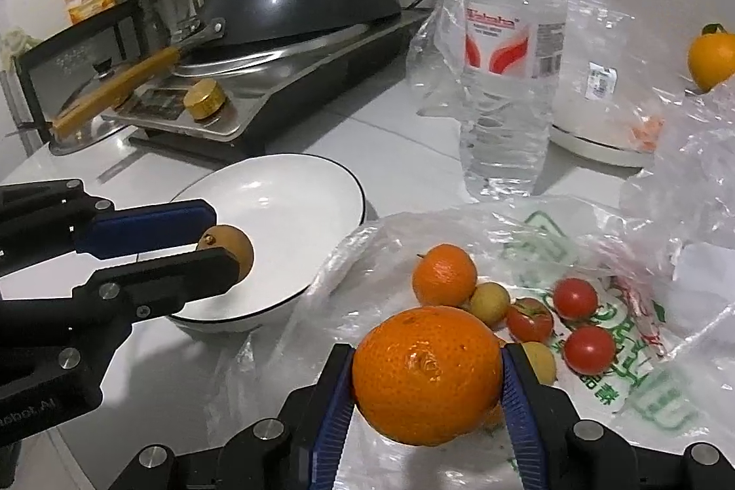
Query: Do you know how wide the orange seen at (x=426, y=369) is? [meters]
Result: 0.040
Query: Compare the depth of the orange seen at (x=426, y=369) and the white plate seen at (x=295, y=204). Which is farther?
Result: white plate
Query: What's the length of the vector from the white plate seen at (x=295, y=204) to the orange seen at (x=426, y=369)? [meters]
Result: 0.247
